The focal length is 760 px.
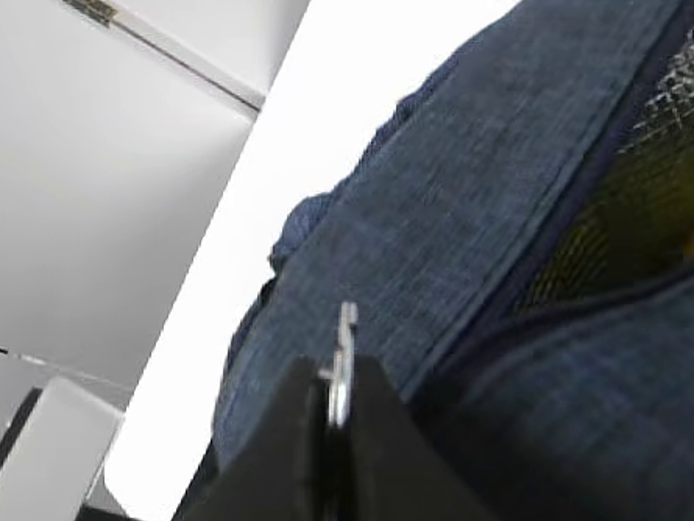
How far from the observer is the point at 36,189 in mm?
749

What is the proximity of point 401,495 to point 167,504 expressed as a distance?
0.602 meters

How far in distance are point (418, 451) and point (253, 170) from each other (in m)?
0.665

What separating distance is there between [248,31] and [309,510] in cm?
73.9

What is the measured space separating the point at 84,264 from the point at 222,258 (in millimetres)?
186

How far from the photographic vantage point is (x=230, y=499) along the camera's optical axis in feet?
0.261

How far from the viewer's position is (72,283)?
82.2cm

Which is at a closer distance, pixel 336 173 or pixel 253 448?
pixel 253 448

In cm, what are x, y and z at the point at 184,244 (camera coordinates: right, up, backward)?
(-17.7, 1.8, -83.3)

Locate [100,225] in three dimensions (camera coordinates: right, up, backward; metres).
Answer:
(-0.256, 0.036, -0.793)

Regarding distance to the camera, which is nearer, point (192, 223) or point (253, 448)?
point (253, 448)

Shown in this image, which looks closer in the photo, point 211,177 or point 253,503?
point 253,503

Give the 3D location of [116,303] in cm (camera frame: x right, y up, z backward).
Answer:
(-25.7, -4.8, -85.0)

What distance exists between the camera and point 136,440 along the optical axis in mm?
719

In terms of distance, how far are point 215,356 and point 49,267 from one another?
254 mm

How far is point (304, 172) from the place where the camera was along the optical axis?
66.4 centimetres

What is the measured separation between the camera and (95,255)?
811 millimetres

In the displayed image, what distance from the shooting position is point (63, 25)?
2.224ft

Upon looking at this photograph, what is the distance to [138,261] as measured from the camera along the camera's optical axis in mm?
830

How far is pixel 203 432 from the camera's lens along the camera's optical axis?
24.99 inches

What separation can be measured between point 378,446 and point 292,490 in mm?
13
